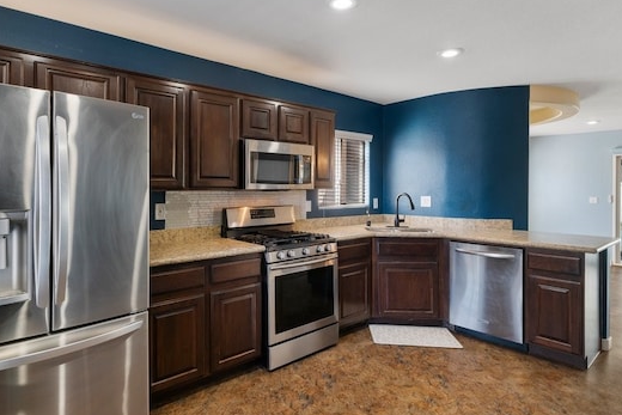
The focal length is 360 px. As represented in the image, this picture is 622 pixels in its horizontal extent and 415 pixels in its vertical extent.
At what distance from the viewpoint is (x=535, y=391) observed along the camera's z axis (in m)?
2.62

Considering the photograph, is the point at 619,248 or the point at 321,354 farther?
the point at 619,248

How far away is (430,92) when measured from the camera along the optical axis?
168 inches

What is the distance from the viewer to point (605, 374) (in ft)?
9.46

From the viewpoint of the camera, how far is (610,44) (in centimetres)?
292

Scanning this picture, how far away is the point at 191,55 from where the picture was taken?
9.74 ft

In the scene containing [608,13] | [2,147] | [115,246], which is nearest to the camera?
[2,147]

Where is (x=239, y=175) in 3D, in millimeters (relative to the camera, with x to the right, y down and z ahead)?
(-593, -268, 2943)

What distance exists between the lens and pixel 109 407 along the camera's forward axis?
174 cm

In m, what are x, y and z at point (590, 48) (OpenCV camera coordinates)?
(2.19, -1.26, 3.00)

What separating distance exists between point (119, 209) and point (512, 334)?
3230 millimetres

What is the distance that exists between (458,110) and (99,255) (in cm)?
391

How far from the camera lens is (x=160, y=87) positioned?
243 centimetres

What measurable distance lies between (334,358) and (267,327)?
69 cm

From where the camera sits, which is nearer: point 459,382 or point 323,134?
point 459,382

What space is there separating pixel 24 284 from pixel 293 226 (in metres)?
2.46

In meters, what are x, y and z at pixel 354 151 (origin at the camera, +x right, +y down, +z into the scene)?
(0.53, -0.71, 4.56)

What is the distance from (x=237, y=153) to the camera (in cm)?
291

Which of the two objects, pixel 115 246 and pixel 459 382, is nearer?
pixel 115 246

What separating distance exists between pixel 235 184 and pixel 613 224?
709cm

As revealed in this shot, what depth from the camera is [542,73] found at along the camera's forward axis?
3621 millimetres

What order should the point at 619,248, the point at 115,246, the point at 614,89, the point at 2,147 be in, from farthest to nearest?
the point at 619,248, the point at 614,89, the point at 115,246, the point at 2,147

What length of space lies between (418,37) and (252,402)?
281cm
